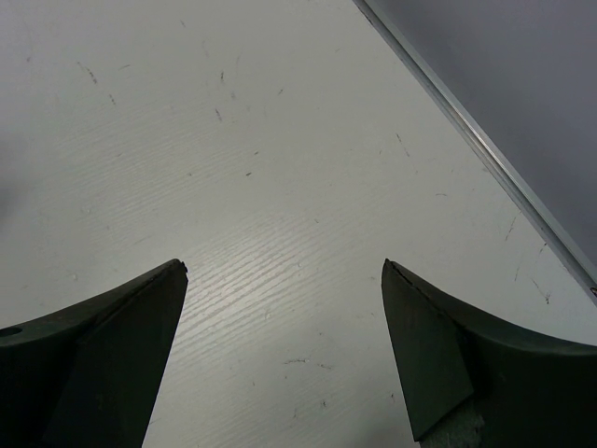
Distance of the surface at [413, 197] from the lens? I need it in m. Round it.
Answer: approximately 0.32m
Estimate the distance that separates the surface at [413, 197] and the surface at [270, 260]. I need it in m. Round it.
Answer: approximately 0.14m
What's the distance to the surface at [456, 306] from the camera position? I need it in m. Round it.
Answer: approximately 0.10m
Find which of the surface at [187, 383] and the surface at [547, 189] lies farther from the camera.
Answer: the surface at [547, 189]
